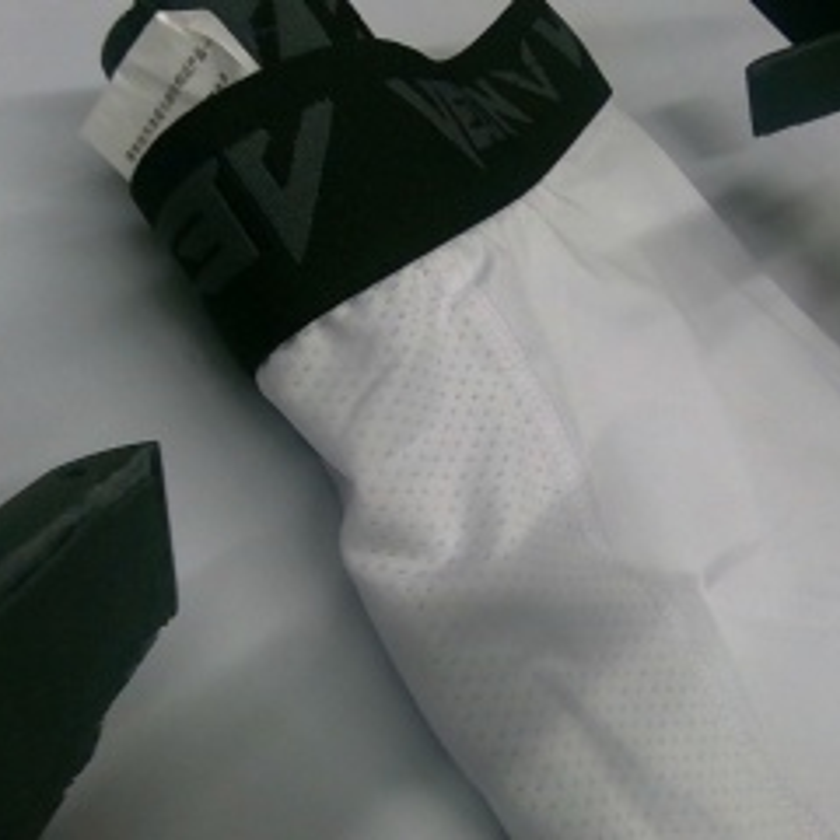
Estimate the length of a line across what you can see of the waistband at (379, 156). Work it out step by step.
Physical size: about 3.6 cm
Endpoints: (310, 49), (436, 242)
Size in the image = sqrt((436 - 310)^2 + (242 - 49)^2) = 230 px
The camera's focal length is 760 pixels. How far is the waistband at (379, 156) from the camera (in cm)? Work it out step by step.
Distance from the camera = focal length * physical size / size in the image = 760 * 3.6 / 230 = 11.9 cm
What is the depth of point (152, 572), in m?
0.080
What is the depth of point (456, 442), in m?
0.120
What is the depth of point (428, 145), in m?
0.132
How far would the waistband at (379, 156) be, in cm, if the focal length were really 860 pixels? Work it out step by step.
Distance from the camera = focal length * physical size / size in the image = 860 * 3.6 / 230 = 13.5 cm
